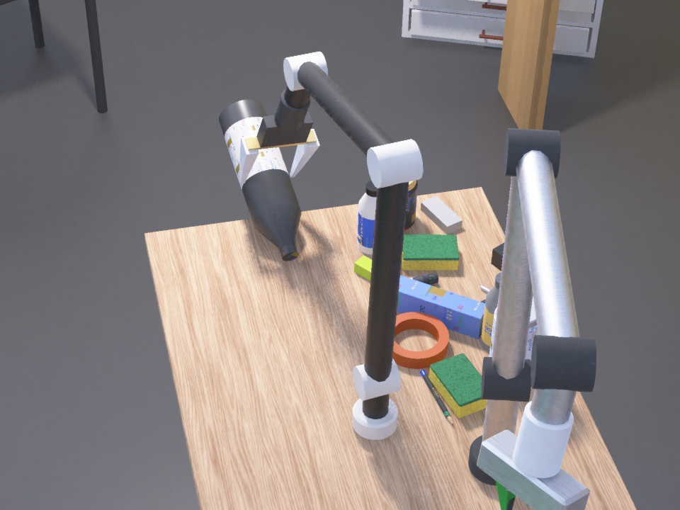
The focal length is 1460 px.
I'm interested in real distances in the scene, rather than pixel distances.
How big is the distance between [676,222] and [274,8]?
4.699 ft

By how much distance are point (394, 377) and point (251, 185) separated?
543 mm

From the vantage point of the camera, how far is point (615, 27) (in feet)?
14.35

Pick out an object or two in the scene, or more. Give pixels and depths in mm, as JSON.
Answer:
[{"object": "sponge", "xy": [430, 252], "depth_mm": 2545}, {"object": "box", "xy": [442, 306], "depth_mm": 2420}]

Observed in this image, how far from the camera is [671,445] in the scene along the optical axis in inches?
124.23

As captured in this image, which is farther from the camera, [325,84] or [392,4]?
[392,4]

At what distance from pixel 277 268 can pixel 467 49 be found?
1893 millimetres

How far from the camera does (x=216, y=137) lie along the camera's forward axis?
3.94 metres

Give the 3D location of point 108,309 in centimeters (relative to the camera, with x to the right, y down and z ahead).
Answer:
(-54.4, 12.7, 343.9)

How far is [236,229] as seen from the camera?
8.625ft

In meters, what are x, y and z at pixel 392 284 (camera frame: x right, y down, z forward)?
(0.074, 0.041, 2.047)

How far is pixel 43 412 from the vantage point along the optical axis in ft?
10.48

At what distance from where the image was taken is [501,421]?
6.976 feet

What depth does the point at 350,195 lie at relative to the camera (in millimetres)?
3767

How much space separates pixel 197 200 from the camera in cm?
374.1

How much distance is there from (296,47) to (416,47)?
1.147 ft

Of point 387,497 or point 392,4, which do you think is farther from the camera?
point 392,4

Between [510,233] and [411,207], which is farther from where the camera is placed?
[411,207]
